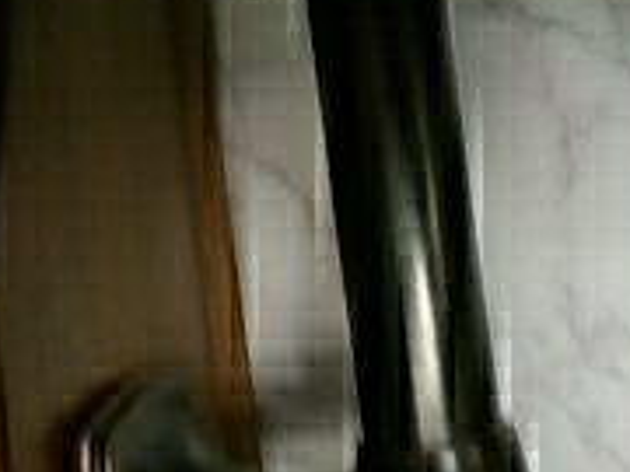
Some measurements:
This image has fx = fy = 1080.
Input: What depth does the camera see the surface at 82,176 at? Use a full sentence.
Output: The camera is separated from the surface at 82,176 by 17 centimeters.
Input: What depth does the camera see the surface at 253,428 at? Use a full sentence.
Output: The camera is separated from the surface at 253,428 by 25 centimeters.
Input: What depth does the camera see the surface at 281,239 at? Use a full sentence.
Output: The camera is separated from the surface at 281,239 by 25 centimeters.
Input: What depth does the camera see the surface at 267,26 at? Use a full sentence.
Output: The camera is separated from the surface at 267,26 by 25 centimeters.
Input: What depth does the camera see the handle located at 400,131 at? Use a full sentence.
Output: The camera is separated from the handle located at 400,131 by 16 centimeters.
